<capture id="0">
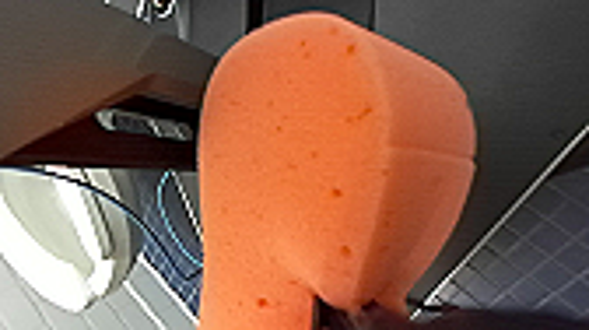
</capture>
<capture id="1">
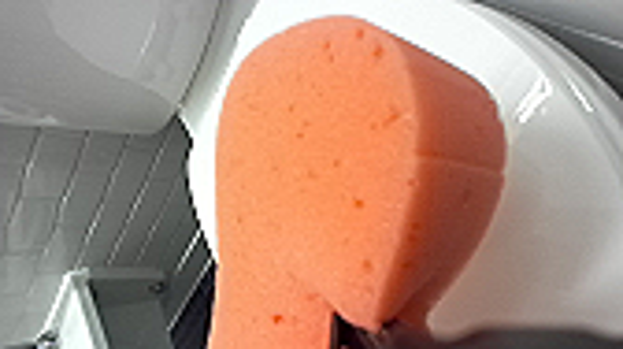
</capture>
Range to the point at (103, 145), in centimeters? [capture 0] 14.8 cm
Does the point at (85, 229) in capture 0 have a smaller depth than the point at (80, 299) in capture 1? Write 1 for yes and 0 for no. 1
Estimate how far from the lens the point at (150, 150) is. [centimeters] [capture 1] 78.3 cm
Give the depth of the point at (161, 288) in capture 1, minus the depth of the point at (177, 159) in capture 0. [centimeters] 86.9 cm
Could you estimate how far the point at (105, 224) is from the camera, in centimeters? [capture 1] 83.5 cm
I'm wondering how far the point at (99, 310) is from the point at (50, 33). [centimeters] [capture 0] 130.8 cm
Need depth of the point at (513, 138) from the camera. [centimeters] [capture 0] 31.6 cm
